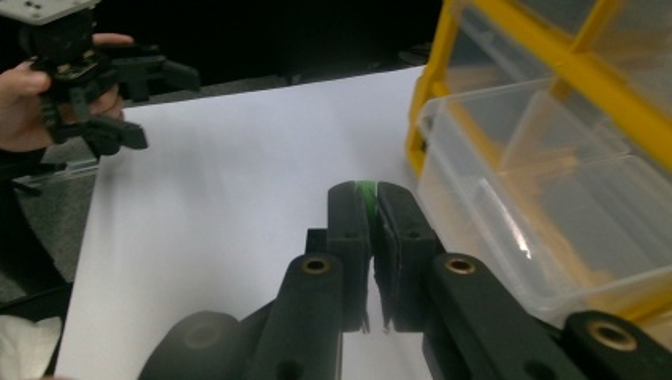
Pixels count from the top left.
<question>what is distance of the spot at pixel (274, 127) to the camera
A rough figure will do.</question>
<answer>I'd say 471 mm.</answer>
<question>How far does the camera sit from the drawer seen at (541, 214)? A rough figure will do.</question>
<answer>That's 228 mm.</answer>
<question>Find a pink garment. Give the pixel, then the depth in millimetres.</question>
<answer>I can't find the pink garment in this picture.</answer>
